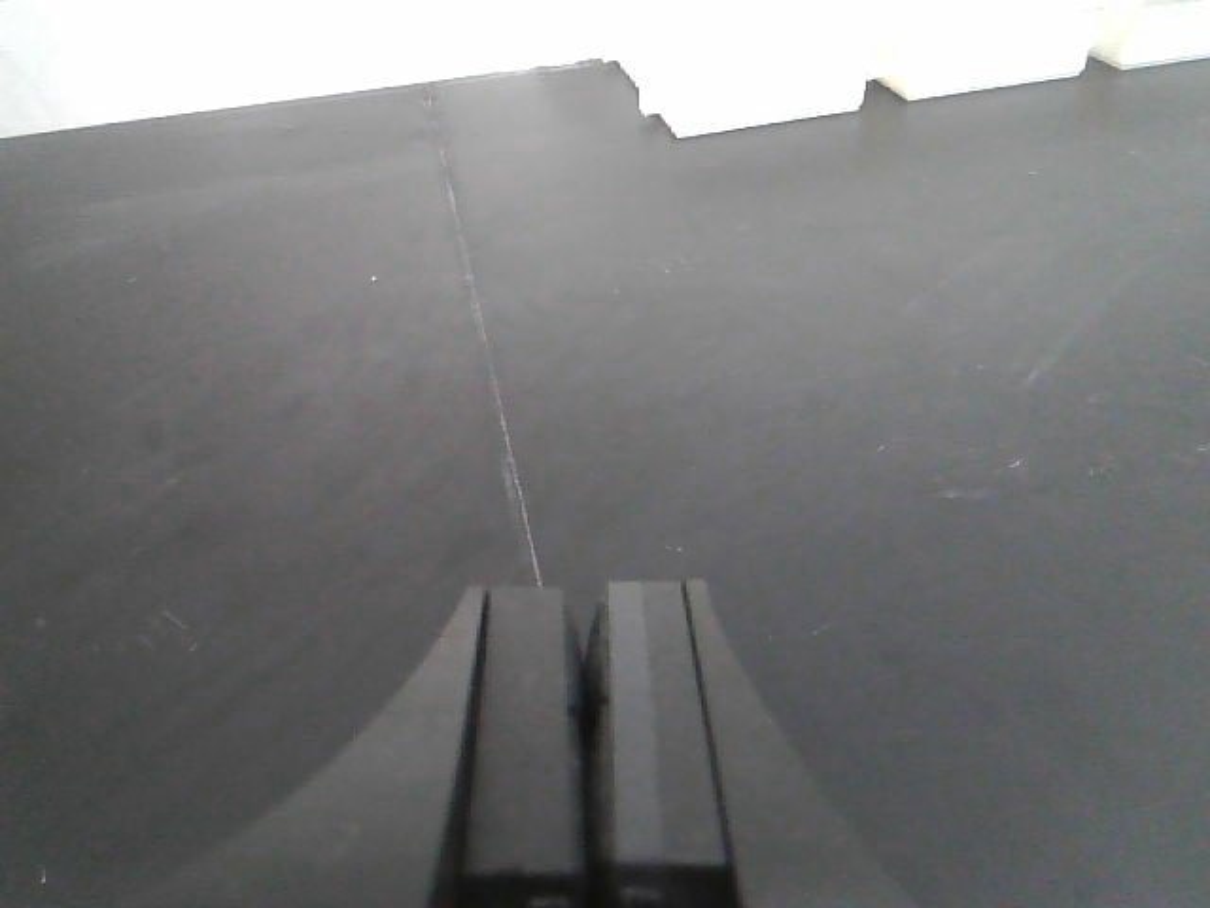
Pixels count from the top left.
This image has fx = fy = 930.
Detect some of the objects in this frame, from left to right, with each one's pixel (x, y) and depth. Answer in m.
white box: [734, 67]; 0.581 m
white box: [927, 48]; 0.612 m

